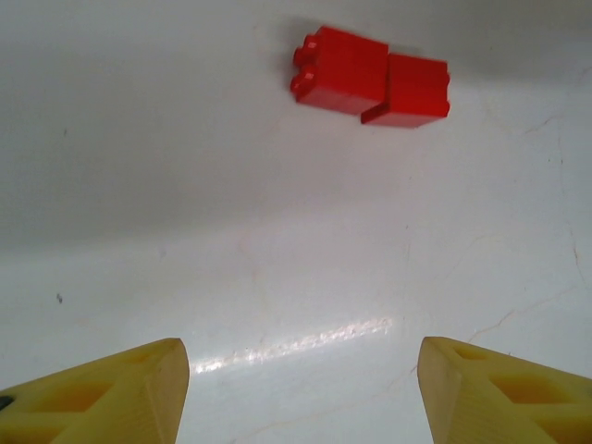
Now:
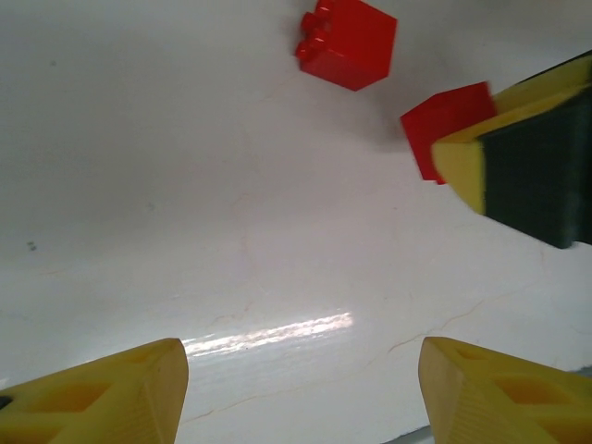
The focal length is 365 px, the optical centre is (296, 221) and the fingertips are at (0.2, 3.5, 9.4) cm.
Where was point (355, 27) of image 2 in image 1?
[345, 58]
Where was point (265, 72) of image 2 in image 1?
[262, 110]
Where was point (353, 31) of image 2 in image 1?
[343, 62]
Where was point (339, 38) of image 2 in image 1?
[331, 70]
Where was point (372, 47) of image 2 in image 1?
[365, 75]
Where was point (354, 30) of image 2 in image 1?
[344, 61]
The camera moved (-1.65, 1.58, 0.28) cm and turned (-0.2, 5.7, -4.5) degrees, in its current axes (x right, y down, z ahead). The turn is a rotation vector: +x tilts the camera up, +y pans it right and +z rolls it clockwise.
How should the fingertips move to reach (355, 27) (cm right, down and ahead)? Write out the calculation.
In image 1: (345, 58)
Lens distortion: small
With the camera's turn undone = (345, 58) rotated by (0.2, -5.7, 4.5) degrees = (321, 61)
Disparity in x = 321 - 355 = -34 px
Pixels from centre = 321 - 296 = 25 px
Depth = (focal length * move right - pixels from centre * move ahead) / disparity = (365 * (-1.65) - 25 * 0.28) / (-34) = (-602.25 - 7) / (-34) = -609.25 / (-34) = 17.9 cm
Right of the camera = (x - centre x) * depth / focal length = (355 - 296) * 17.9 / 365 = 2.9 cm
Down from the camera = (y - centre y) * depth / focal length = (27 - 221) * 17.9 / 365 = -9.5 cm
Offset = (right, down, depth) - fingertips = (2.9, -9.5, 17.9) - (0.2, 3.5, 9.4) = (2.7, -13.0, 8.5) cm
Between the fingers? no
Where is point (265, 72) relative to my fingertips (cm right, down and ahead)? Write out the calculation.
In image 1: (262, 110)
Lens distortion: small
With the camera's turn undone = (262, 110) rotated by (0.2, -5.7, 4.5) degrees = (234, 103)
Disparity in x = 234 - 265 = -31 px
Pixels from centre = 234 - 296 = -62 px
Depth = (focal length * move right - pixels from centre * move ahead) / disparity = (365 * (-1.65) - (-62) * 0.28) / (-31) = (-602.25 - (-17.36)) / (-31) = -584.89 / (-31) = 18.9 cm
Right of the camera = (x - centre x) * depth / focal length = (265 - 296) * 18.9 / 365 = -1.6 cm
Down from the camera = (y - centre y) * depth / focal length = (72 - 221) * 18.9 / 365 = -7.7 cm
Offset = (right, down, depth) - fingertips = (-1.6, -7.7, 18.9) - (0.2, 3.5, 9.4) = (-1.8, -11.2, 9.5) cm
Between the fingers? no
